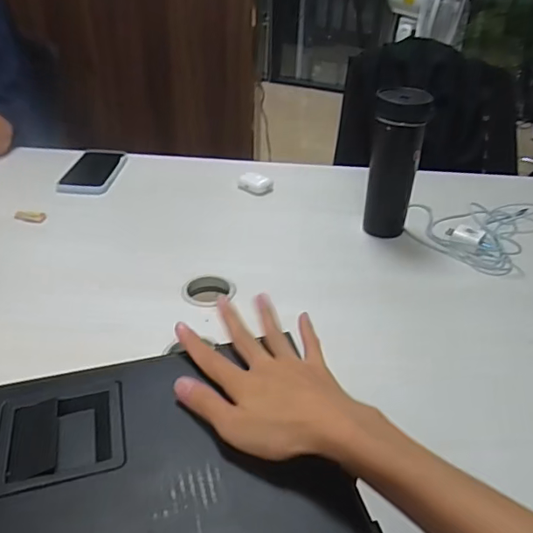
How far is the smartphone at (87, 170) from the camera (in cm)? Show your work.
Edge pixels: (56, 190), (125, 153)
Real size across the line of sight ≈ 14.1 cm
Size in pixels = √((125 − 56)² + (190 − 153)²) = 78 px
Focal length ≈ 510 px
Distance = focal length × real size ÷ size in pixels = 510 × 14.1 ÷ 78 = 92.2 cm
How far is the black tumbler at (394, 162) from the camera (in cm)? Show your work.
Edge pixels: (406, 87), (389, 238)
Real size across the line of sight ≈ 23.5 cm
Size in pixels = √((406 − 389)² + (238 − 87)²) = 152 px
Distance = focal length × real size ÷ size in pixels = 510 × 23.5 ÷ 152 = 78.8 cm
